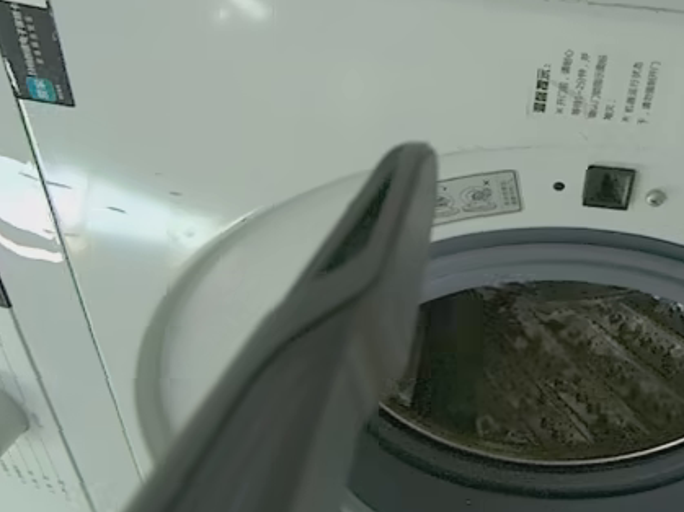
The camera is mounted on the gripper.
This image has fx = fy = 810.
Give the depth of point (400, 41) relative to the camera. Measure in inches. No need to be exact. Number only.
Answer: 12
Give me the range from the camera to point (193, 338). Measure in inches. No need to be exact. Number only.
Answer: 19
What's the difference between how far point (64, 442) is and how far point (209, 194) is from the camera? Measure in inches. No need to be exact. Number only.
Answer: 7
